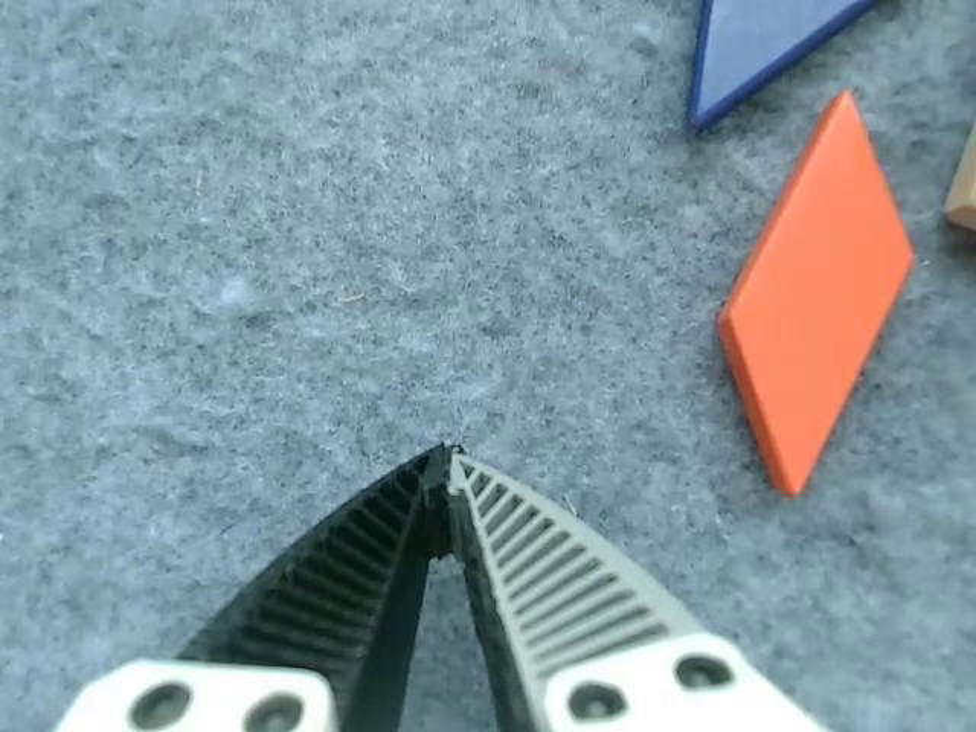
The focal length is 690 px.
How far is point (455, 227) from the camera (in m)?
0.138
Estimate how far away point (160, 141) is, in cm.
14.3
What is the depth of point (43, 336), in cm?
14.1
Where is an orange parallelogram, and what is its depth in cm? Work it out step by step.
Position in the image: (816, 290)
Opposite edges: (749, 260), (882, 325)
Size in pixels = sqrt((882 - 749)^2 + (325 - 260)^2) = 148 px
Real size ≈ 2.6 cm
Distance = focal length * real size / size in pixels = 690 * 2.6 / 148 = 12.1 cm
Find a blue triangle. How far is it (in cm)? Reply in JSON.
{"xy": [763, 40], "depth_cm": 12.8}
